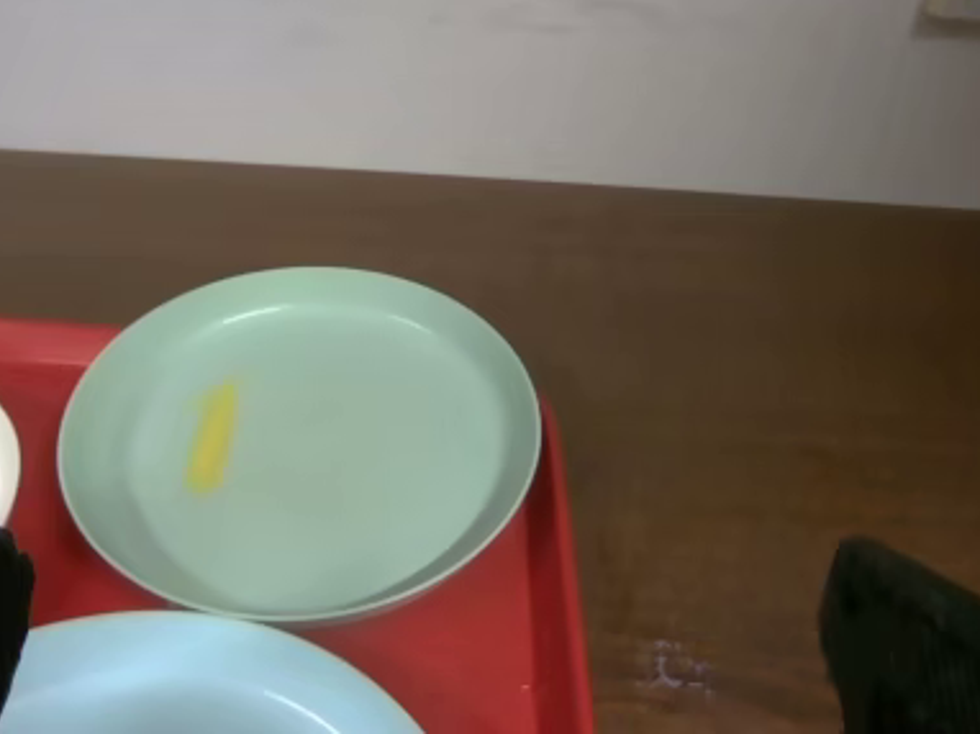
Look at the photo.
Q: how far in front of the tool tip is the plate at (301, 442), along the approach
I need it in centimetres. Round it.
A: 22 centimetres.
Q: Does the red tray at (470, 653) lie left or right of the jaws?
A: Right.
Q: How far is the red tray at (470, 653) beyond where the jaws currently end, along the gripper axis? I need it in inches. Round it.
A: 5 inches.
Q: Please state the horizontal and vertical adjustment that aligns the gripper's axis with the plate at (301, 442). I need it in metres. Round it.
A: 0.05 metres left, then 0.14 metres down.
